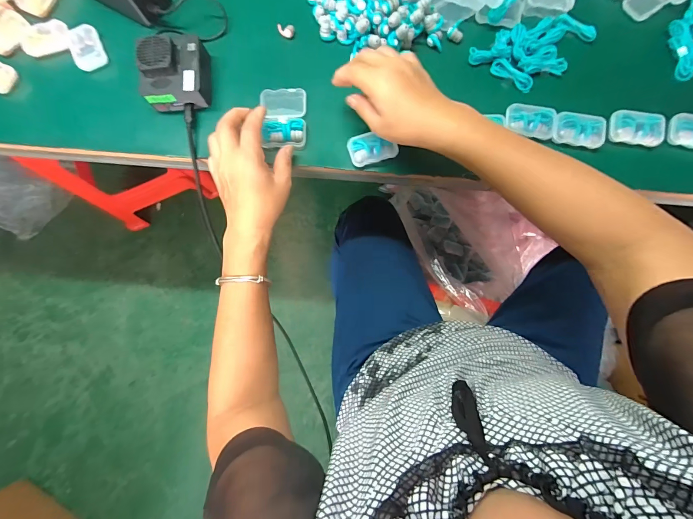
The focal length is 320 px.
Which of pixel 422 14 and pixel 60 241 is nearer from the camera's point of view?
pixel 422 14

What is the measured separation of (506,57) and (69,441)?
1592 millimetres

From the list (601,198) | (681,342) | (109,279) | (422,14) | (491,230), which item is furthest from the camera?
(109,279)

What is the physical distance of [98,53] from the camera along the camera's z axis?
403 mm

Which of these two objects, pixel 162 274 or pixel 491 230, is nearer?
pixel 491 230

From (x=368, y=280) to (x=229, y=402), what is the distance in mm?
285

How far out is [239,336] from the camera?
1.060 feet

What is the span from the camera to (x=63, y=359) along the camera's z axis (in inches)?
44.20

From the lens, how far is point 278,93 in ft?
1.28

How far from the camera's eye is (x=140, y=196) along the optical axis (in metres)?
1.05

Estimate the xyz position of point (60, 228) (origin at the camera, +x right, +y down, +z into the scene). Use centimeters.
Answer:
(-107.7, -11.5, 118.8)

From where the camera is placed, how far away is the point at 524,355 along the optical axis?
39.9 cm

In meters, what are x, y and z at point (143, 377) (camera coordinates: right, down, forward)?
(-0.713, 0.415, 1.109)

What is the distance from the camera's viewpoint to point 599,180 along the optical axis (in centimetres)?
26.4

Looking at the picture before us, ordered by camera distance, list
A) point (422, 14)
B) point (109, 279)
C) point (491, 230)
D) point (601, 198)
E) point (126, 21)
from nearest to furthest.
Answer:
1. point (601, 198)
2. point (422, 14)
3. point (126, 21)
4. point (491, 230)
5. point (109, 279)

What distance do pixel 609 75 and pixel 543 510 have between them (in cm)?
55.1

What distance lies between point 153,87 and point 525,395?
1.698 ft

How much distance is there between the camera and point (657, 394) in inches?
8.85

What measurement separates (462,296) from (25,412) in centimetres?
157.4

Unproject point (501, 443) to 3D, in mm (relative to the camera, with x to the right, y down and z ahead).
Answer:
(120, 143, 245)

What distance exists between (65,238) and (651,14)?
166.5 cm

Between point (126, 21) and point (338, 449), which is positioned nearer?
point (338, 449)

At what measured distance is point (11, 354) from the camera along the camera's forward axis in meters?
1.16
